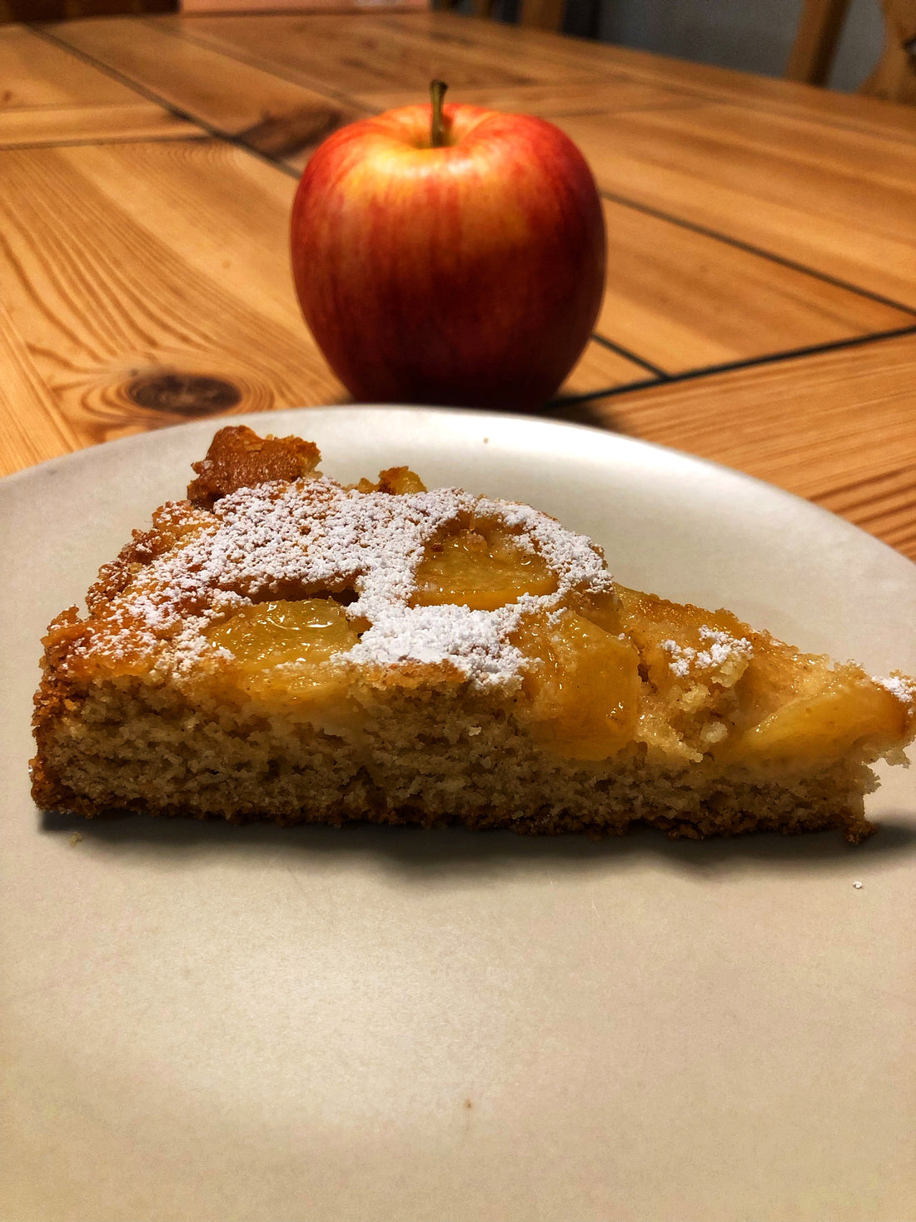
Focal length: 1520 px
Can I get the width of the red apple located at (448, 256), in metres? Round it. 0.07 metres
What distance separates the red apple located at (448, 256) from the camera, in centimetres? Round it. 31 centimetres
